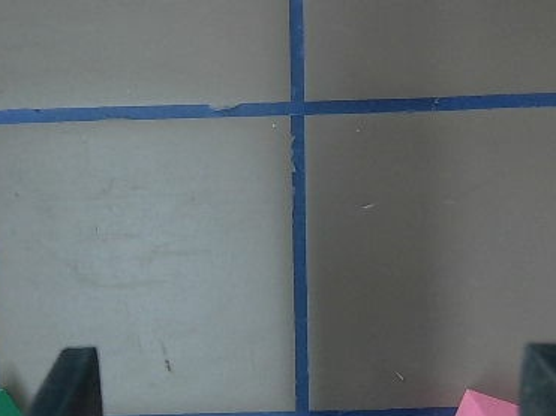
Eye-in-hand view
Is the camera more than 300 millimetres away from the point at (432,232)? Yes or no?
yes
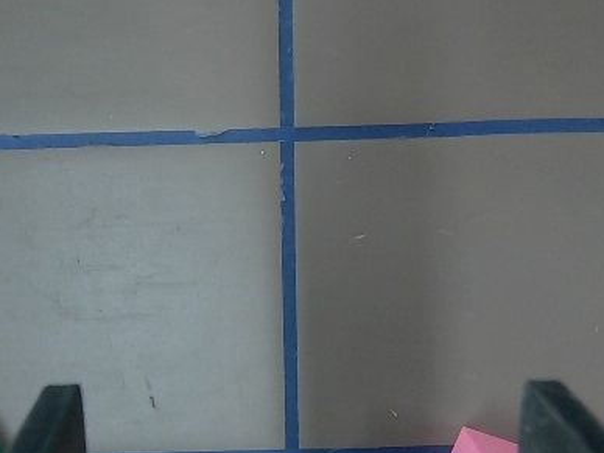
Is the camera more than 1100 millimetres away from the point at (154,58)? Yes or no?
no
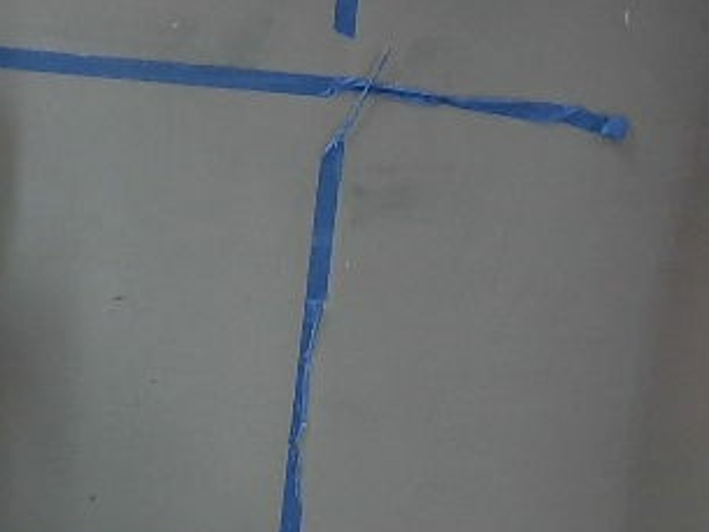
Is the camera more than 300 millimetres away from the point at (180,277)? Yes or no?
yes
